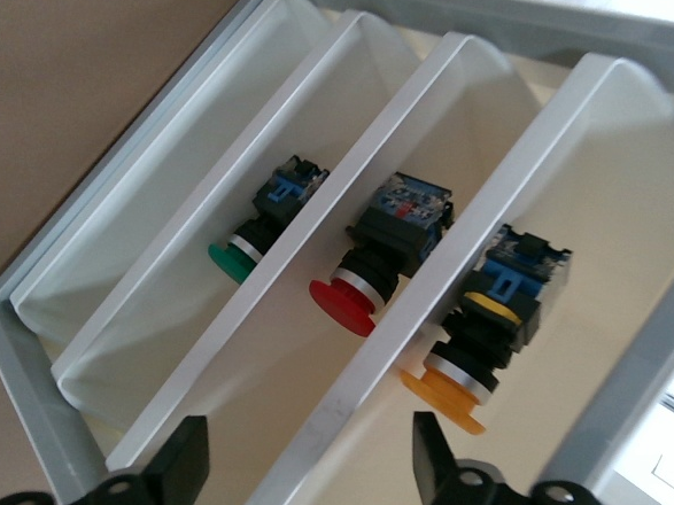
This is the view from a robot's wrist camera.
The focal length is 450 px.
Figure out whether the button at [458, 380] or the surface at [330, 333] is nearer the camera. The button at [458, 380].
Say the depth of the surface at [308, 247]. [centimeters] About 19.8cm.
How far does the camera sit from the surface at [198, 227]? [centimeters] About 23.6cm.
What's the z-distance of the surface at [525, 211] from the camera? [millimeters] About 183mm.
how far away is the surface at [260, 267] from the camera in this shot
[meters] About 0.194m.
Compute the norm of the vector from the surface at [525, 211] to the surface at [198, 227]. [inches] About 6.3in.
